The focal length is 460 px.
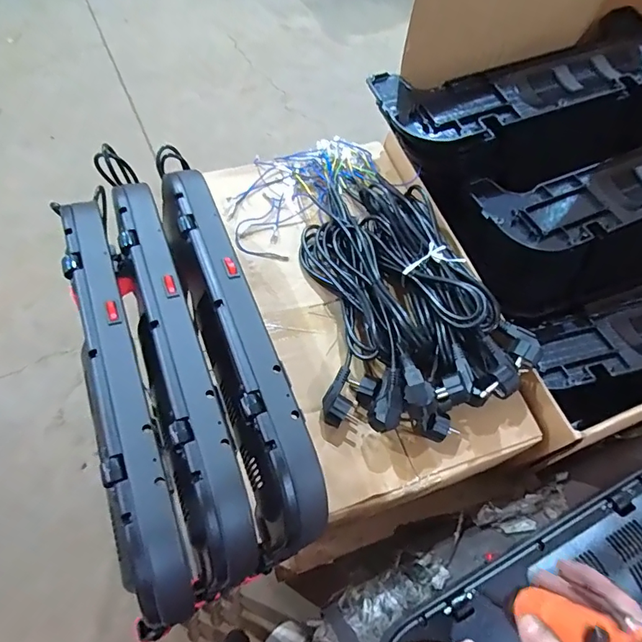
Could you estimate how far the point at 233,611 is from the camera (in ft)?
4.08

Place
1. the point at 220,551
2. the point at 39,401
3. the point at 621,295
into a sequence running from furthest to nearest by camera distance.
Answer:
the point at 39,401
the point at 621,295
the point at 220,551

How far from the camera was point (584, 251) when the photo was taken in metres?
0.67

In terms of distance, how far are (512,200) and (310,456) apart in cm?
49.6

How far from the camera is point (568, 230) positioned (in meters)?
0.66

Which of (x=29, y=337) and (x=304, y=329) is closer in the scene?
(x=304, y=329)

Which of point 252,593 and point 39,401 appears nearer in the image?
point 252,593

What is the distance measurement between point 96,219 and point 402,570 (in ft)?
1.81

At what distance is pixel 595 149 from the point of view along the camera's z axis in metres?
0.80

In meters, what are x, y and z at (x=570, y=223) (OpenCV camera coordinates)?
(0.358, -0.139, 0.661)

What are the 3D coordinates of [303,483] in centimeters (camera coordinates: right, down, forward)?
(-1.6, 14.7, 41.8)

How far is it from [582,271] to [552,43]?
0.41 metres

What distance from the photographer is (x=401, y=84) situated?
0.70m

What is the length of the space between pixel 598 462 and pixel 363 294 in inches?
15.87

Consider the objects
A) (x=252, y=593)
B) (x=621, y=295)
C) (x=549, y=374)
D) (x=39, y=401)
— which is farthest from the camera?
(x=39, y=401)

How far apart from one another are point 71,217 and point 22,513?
1256 millimetres

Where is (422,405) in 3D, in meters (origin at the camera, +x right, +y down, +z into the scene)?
(0.112, 0.093, 0.509)

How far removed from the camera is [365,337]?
0.62m

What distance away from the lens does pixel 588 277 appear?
0.70 m

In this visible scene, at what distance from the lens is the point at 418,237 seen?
23.90 inches

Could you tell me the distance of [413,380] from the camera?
51.6 cm

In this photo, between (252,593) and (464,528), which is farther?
(252,593)

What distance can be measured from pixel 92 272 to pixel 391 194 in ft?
1.32
